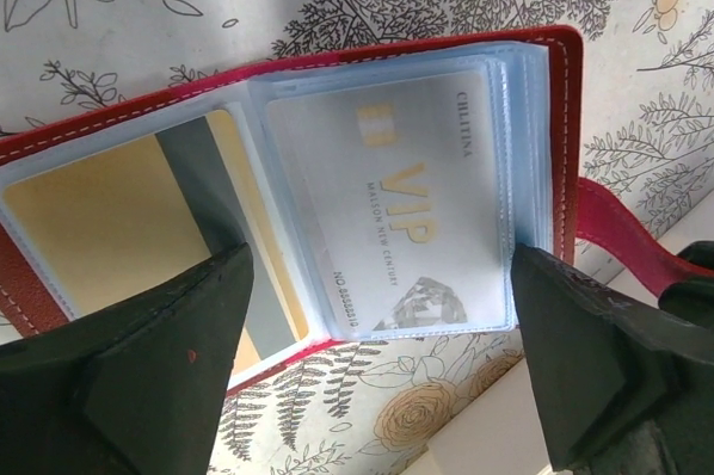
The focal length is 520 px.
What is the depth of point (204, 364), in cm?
11.0
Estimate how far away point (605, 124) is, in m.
0.194
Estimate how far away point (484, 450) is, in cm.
21.8
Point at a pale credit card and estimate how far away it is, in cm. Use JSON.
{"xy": [383, 146], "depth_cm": 13.2}
